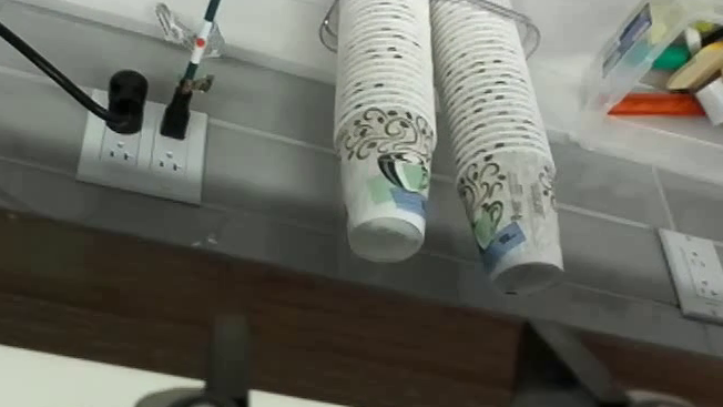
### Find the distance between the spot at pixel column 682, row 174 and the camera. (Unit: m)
Roughly 1.107m.

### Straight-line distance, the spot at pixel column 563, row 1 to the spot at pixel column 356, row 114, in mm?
Looks like 398mm.

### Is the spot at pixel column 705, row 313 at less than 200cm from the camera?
Yes.

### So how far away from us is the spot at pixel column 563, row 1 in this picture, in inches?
Depth: 39.4in.

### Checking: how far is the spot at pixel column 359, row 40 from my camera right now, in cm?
Its depth is about 77.6cm.

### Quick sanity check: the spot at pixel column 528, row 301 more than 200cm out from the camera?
No.

